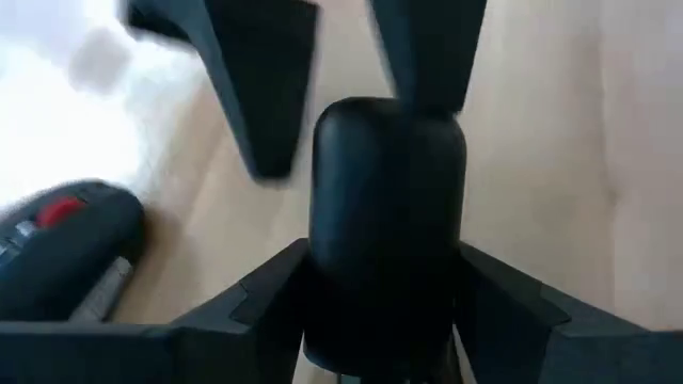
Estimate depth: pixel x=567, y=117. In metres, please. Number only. 0.157
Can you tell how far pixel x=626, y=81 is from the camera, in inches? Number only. 6.3
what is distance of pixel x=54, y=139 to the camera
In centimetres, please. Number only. 19.5
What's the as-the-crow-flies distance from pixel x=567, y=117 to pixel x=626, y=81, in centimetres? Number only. 3.5
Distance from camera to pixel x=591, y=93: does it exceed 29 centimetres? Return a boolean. false
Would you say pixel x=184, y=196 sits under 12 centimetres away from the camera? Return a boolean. false
